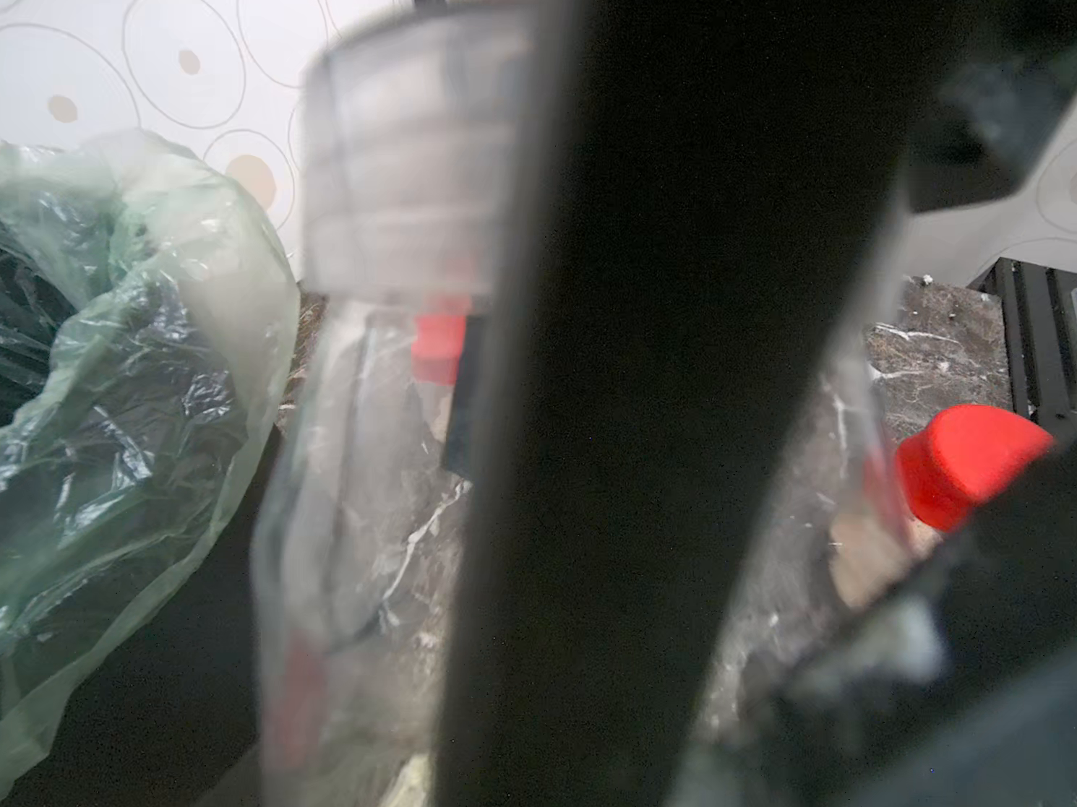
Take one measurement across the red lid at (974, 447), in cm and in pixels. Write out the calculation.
True span ~ 6.9 cm
Edges: (907, 502), (1016, 414)
Apparent span = sqrt((1016 - 907)**2 + (502 - 414)**2) = 140 px
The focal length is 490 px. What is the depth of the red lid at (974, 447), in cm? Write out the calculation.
Distance from the camera = focal length * true span / apparent span = 490 * 6.9 / 140 = 24.1 cm
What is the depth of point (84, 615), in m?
0.131
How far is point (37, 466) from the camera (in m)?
0.112
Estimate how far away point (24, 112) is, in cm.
37.3
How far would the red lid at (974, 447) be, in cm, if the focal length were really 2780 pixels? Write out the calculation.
Distance from the camera = focal length * true span / apparent span = 2780 * 6.9 / 140 = 137.0 cm
